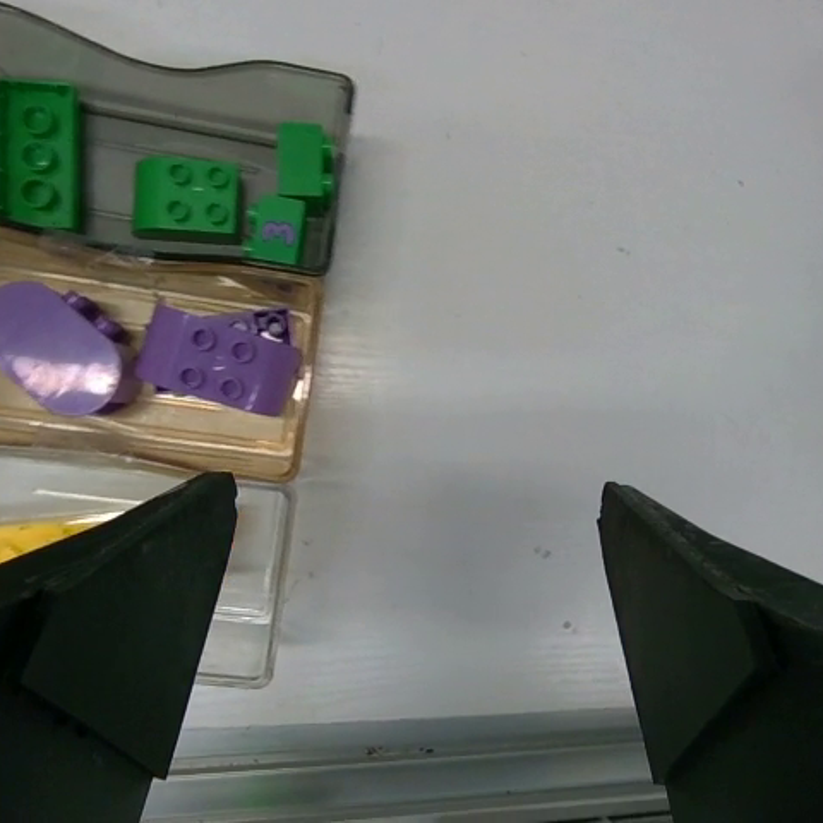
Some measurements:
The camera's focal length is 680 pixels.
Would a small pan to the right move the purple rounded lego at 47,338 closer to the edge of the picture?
yes
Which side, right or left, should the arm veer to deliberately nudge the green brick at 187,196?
left
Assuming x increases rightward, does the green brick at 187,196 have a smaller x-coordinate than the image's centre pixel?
yes
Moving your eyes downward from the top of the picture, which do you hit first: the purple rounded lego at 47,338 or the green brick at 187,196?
the green brick
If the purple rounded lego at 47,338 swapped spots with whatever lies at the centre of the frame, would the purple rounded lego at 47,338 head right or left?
right
